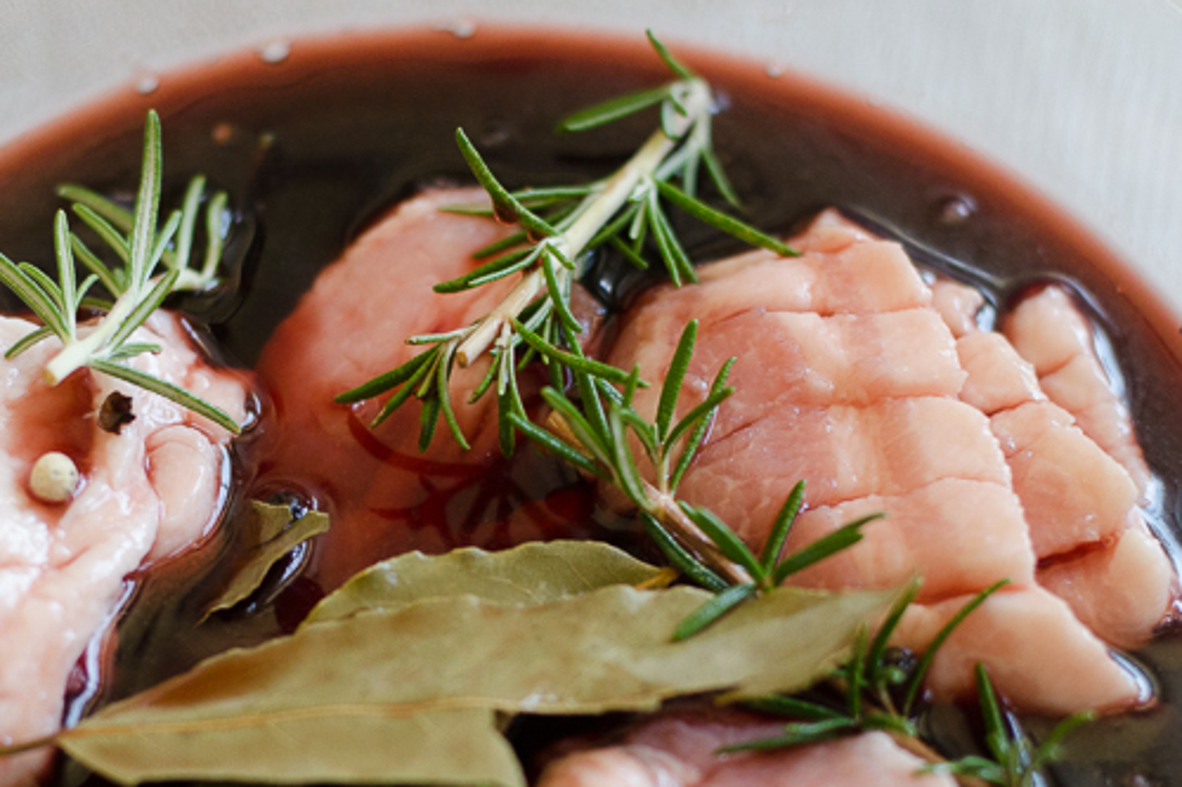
sensor-to-bay leaf near (457, 686) distance	221 mm
pixel (1159, 131) z distance from camera	313 mm
d(the bay leaf near (457, 686), pixel (1124, 216))	141 mm
camera range to pixel (684, 743)	234 mm
sensor-to-pixel (1124, 216) distance	308 mm
distance camera to pixel (417, 516)	265 mm
